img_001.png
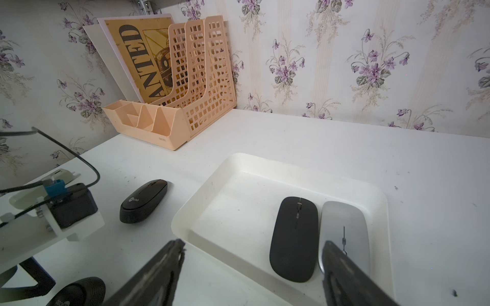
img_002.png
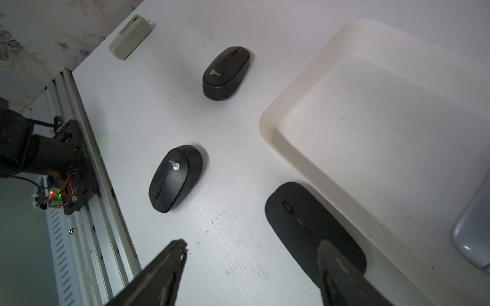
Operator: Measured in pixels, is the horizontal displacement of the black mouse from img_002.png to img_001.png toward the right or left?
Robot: right
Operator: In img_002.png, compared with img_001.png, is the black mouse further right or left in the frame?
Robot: left
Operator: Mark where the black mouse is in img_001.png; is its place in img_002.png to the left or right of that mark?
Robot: left
